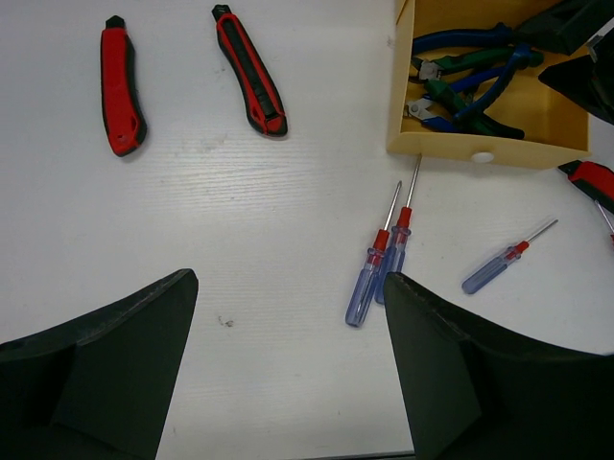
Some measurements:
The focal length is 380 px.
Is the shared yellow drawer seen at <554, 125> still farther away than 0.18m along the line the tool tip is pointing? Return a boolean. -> true
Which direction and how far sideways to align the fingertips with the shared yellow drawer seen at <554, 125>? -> 276mm right
